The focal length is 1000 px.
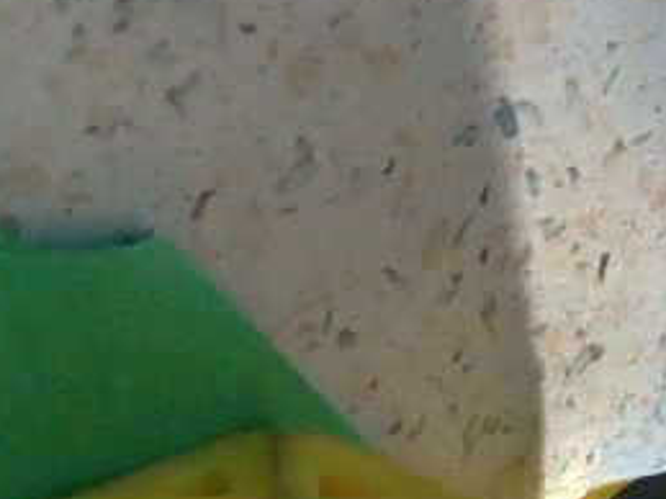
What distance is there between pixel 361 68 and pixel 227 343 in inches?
1.06

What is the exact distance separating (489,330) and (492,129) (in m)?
0.023

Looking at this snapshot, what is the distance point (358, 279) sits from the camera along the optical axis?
0.097m

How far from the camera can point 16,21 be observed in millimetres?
67

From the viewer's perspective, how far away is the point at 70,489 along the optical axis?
0.078 m

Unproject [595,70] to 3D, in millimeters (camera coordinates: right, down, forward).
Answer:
(29, -20, 111)

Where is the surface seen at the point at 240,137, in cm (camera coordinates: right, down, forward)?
(-0.8, -0.9, 8.3)

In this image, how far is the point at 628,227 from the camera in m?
0.125

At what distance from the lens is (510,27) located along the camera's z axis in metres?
0.100

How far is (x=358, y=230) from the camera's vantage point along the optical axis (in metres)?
0.095

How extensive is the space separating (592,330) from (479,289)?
0.080 feet

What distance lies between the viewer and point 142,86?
7.5 centimetres

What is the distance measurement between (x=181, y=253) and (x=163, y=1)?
2.0 centimetres

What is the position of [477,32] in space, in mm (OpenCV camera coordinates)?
(14, -21, 97)

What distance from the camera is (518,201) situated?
109mm

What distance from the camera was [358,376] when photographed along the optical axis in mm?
102

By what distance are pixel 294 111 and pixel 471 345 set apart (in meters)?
0.039
